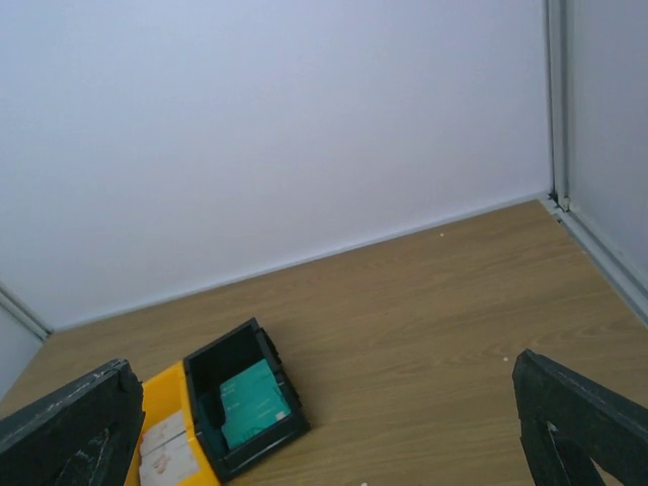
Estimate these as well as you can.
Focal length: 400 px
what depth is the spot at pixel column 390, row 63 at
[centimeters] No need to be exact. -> 60 cm
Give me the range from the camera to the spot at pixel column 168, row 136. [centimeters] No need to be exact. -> 67 cm
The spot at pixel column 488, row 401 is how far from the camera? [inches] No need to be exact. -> 18 in
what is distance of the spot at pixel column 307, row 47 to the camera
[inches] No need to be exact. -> 23 in
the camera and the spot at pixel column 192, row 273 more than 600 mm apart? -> yes
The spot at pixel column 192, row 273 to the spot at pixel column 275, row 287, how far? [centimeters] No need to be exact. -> 21 cm
